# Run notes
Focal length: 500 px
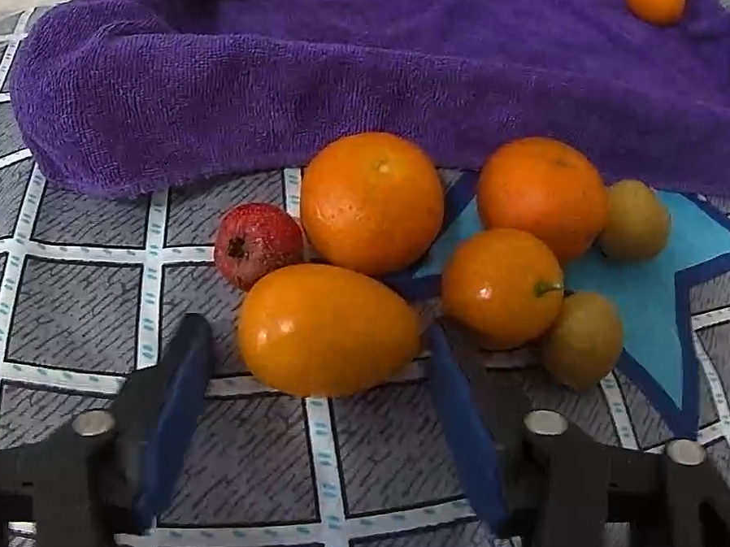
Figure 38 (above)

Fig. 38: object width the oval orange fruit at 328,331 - 0.029 meters
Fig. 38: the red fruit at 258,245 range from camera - 0.122 meters
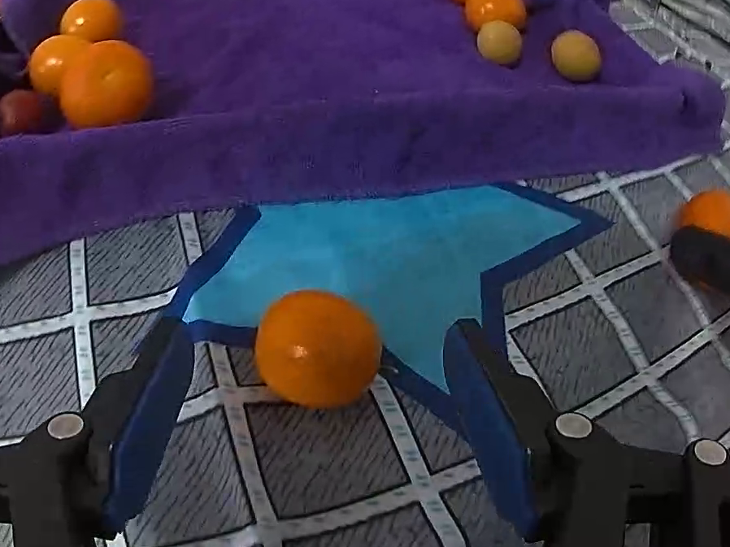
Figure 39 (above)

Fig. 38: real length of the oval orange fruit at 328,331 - 0.041 meters
